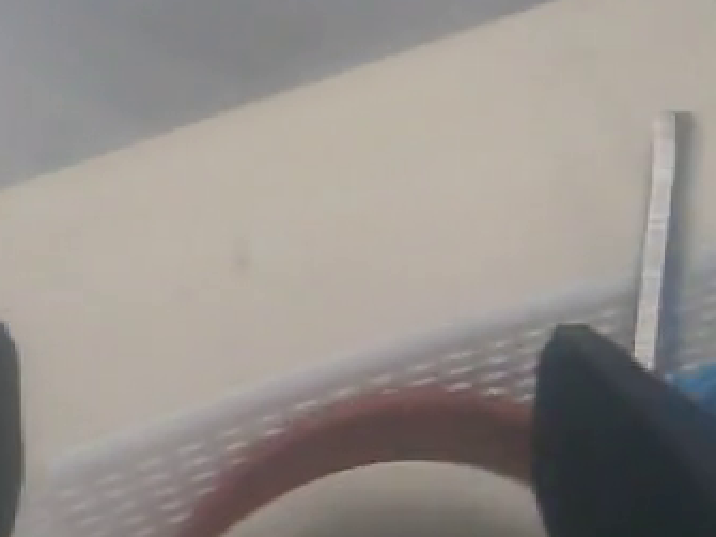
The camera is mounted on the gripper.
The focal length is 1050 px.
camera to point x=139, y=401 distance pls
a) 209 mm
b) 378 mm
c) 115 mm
b
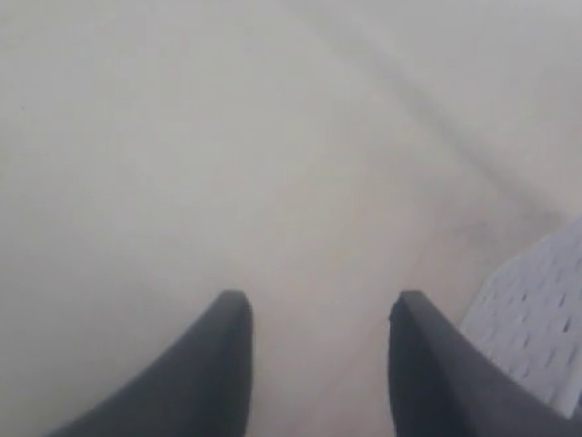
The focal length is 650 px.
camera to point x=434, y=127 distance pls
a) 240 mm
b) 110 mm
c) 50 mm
a
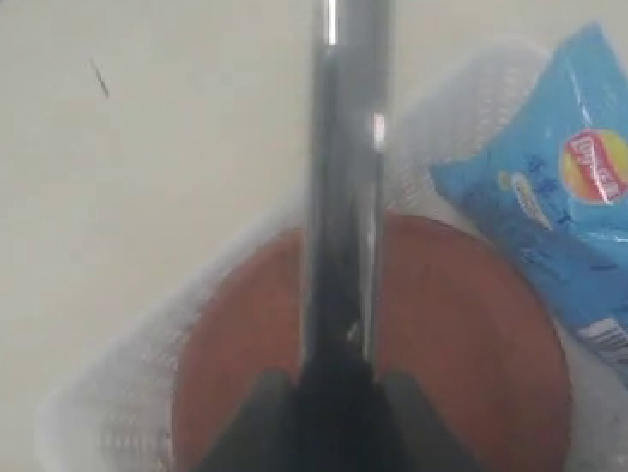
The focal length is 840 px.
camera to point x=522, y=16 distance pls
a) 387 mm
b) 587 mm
a
